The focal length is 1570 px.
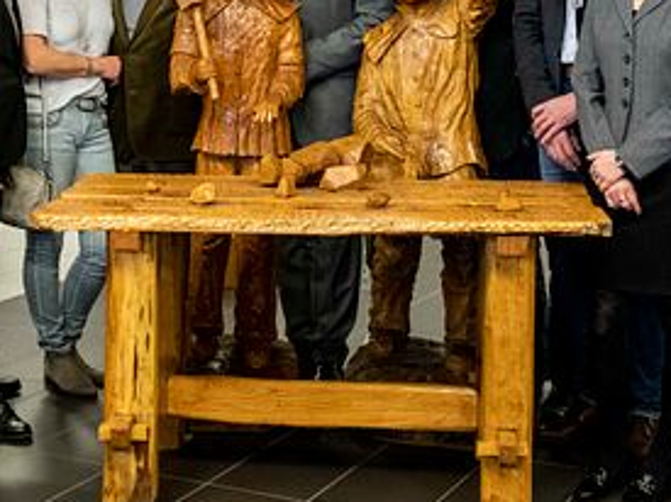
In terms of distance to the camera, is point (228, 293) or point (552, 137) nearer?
point (552, 137)

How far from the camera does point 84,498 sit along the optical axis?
14.0 ft

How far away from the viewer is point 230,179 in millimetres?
4363

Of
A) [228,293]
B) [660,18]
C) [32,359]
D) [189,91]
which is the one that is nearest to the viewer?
[660,18]

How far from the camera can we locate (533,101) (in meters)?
4.52

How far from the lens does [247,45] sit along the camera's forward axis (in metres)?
4.63

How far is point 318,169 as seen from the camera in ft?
14.2

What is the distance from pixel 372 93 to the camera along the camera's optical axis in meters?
4.60

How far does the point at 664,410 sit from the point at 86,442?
1724 millimetres

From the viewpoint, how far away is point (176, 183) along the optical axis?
4.35 m

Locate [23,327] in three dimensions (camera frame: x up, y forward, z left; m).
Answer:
(-0.31, 6.31, 1.25)

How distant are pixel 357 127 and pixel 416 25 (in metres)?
0.34

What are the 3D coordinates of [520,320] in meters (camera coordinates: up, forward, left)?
(-0.18, 4.05, -0.47)

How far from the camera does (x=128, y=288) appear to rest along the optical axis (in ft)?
13.5

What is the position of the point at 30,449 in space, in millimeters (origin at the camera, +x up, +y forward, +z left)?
(-592, 4705, 910)

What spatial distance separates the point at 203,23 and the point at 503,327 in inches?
52.5

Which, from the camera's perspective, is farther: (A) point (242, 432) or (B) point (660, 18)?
(A) point (242, 432)

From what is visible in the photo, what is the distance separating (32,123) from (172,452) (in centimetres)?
113

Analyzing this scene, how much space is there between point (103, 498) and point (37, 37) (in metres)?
1.49

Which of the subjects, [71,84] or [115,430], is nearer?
[115,430]

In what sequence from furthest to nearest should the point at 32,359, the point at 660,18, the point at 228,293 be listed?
the point at 228,293, the point at 32,359, the point at 660,18

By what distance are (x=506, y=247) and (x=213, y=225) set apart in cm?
75

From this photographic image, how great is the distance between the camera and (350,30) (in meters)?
4.70
